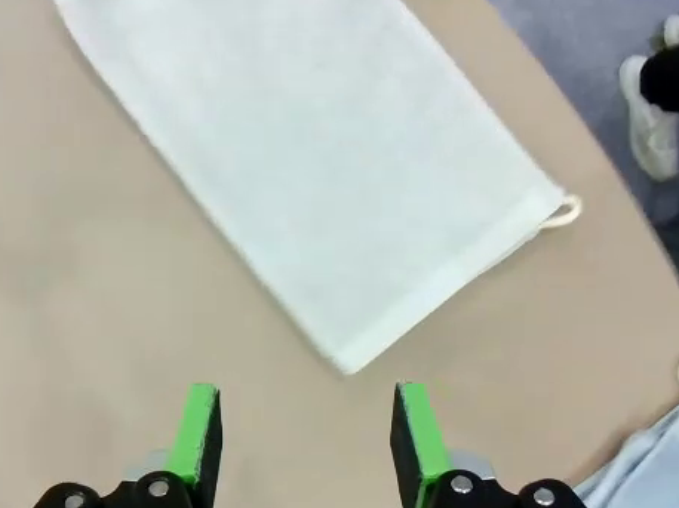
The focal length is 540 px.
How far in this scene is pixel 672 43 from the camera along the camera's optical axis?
3.675 ft

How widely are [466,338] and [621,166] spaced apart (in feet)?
3.550

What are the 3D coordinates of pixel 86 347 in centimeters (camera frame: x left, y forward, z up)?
(18.7, 36.4, -6.9)

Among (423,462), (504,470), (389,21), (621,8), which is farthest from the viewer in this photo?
(621,8)

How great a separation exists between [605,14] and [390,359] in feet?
4.066

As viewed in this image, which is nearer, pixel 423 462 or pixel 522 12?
pixel 423 462

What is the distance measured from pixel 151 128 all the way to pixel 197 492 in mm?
292

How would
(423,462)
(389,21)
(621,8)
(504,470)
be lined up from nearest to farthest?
(423,462)
(389,21)
(504,470)
(621,8)

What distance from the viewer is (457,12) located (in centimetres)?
33.2

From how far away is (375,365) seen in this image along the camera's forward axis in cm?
35.8

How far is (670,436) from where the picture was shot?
34.4 cm

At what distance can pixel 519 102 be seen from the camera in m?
0.338

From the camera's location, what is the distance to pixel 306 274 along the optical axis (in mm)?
351

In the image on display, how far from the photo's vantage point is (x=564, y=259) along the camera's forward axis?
1.141 ft

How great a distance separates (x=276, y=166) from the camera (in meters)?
0.344

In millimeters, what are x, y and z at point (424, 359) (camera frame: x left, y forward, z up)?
(-58, 356, -70)

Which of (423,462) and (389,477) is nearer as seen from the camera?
(423,462)

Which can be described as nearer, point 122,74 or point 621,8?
point 122,74

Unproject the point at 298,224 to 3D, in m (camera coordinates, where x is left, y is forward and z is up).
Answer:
(0.026, 0.348, 0.019)

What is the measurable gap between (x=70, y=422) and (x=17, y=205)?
0.176 meters

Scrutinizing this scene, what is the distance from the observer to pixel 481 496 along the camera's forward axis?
9.9cm

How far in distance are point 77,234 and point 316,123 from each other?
187 mm

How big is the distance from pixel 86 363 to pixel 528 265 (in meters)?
0.325
